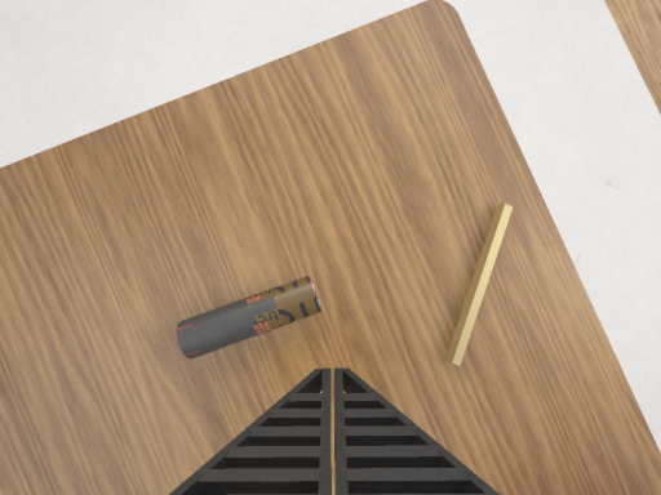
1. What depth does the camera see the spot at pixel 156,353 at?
about 13.4 cm
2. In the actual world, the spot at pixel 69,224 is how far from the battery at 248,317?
about 8.0 cm
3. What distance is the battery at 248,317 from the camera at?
about 12.2 cm
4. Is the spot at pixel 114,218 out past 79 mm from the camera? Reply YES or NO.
YES
